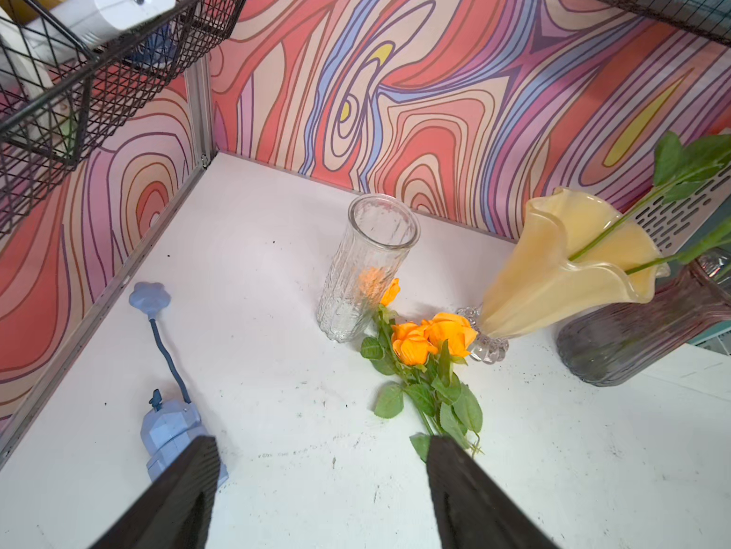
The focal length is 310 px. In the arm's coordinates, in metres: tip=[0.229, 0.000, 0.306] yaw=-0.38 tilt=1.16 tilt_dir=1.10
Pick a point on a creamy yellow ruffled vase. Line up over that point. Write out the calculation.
Creamy yellow ruffled vase: pixel (544, 287)
Where the gripper would land: (263, 520)
Gap right in the picture ~ 0.277 m
Gap up in the picture ~ 0.186 m
Picture right, in the arm's axes = (cos(yaw), sin(yaw)) = (cos(-0.38), sin(-0.38)) = (0.929, -0.371)
Picture up, in the arm's axes = (-sin(yaw), cos(yaw)) = (0.371, 0.929)
Move = gap right * picture right + gap up * picture up = 0.277 * (0.929, -0.371) + 0.186 * (0.371, 0.929) = (0.326, 0.070) m
Target = tip + move = (0.229, 0.000) + (0.326, 0.070) = (0.555, 0.070) m
Distance to move = sqrt(0.326**2 + 0.070**2) = 0.333 m
Lined up already (within 0.02 m)? 0.333 >= 0.02, so no
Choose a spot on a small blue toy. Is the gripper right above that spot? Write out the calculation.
Small blue toy: pixel (170, 428)
Where the gripper would land: (263, 520)
Gap right in the picture ~ -0.100 m
Gap up in the picture ~ 0.065 m
Picture right, in the arm's axes = (cos(yaw), sin(yaw)) = (cos(-0.38), sin(-0.38)) = (0.929, -0.371)
Picture up, in the arm's axes = (-sin(yaw), cos(yaw)) = (0.371, 0.929)
Move = gap right * picture right + gap up * picture up = -0.100 * (0.929, -0.371) + 0.065 * (0.371, 0.929) = (-0.069, 0.097) m
Target = tip + move = (0.229, 0.000) + (-0.069, 0.097) = (0.160, 0.097) m
Distance to move = sqrt((-0.069)**2 + 0.097**2) = 0.119 m
Lined up (within 0.02 m)? 0.119 >= 0.02, so no
